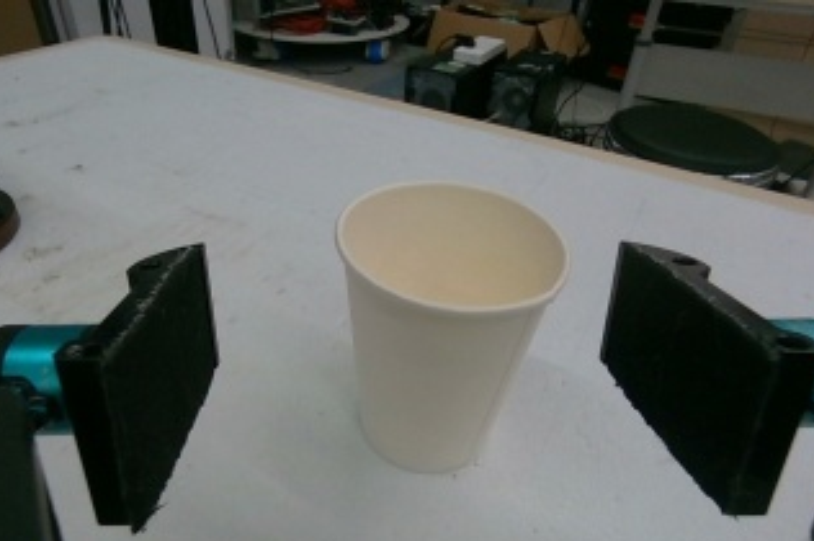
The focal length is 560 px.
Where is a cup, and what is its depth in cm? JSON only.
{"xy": [454, 256], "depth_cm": 20.9}
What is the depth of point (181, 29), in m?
1.43
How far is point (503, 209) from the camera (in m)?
0.19
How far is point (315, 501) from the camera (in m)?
0.20
